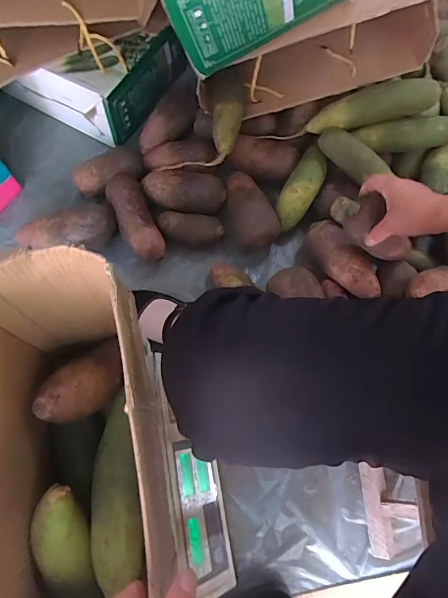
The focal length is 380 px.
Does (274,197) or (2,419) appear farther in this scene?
(274,197)

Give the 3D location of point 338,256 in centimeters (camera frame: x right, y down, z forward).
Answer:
(19.7, -7.3, 65.3)

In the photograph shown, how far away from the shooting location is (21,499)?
378 millimetres

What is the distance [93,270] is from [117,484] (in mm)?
220

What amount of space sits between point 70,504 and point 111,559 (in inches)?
2.53

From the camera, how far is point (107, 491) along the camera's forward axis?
383mm

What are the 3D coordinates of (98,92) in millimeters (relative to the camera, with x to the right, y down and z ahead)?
(-224, -368, 680)

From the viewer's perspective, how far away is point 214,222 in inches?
27.79

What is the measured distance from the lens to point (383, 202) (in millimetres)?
535

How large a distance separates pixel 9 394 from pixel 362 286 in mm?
533

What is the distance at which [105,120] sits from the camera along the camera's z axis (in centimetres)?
73.5

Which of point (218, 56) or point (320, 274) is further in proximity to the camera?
point (320, 274)

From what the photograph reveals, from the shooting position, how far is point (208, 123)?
75.4cm

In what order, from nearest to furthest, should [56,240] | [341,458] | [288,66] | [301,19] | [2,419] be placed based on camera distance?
[341,458] < [2,419] < [301,19] < [56,240] < [288,66]

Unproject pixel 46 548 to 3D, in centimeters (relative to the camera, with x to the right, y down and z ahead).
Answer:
(-16.8, 23.5, 35.9)

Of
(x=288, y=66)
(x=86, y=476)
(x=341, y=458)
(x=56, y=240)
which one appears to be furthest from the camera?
(x=288, y=66)

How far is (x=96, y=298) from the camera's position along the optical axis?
405 mm

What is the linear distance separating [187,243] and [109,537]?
474 mm

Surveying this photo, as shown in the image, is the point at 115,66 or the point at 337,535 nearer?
the point at 337,535

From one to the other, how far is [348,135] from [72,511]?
2.240ft

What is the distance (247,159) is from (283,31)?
0.731 feet

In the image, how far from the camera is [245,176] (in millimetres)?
738

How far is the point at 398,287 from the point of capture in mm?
626
